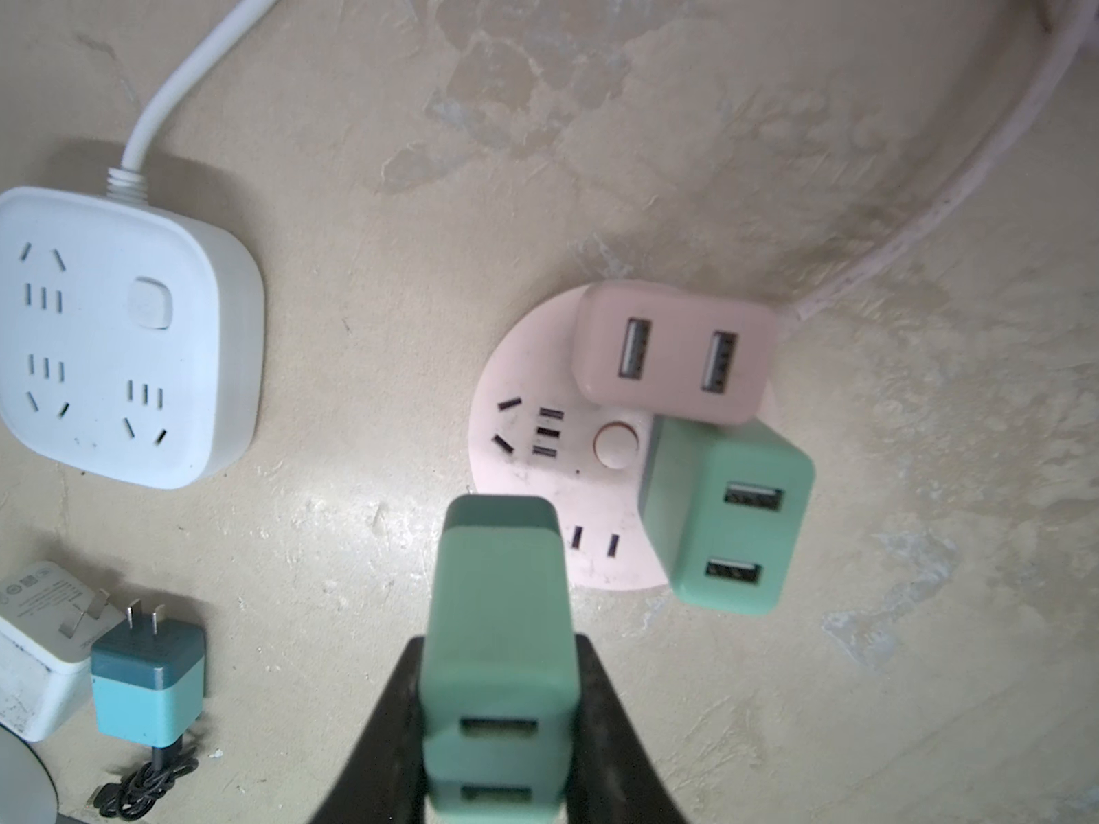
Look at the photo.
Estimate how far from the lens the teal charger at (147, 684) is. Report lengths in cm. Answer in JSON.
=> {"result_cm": 20.9}
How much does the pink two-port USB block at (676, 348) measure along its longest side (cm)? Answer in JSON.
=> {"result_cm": 4.2}
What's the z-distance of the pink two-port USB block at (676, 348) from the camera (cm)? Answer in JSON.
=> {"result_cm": 10.1}
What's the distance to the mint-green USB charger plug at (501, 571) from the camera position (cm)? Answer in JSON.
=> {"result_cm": 8.9}
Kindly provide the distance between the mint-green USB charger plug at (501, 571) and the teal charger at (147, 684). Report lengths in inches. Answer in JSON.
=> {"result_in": 8.5}
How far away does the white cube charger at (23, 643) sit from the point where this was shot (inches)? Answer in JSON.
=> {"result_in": 8.2}
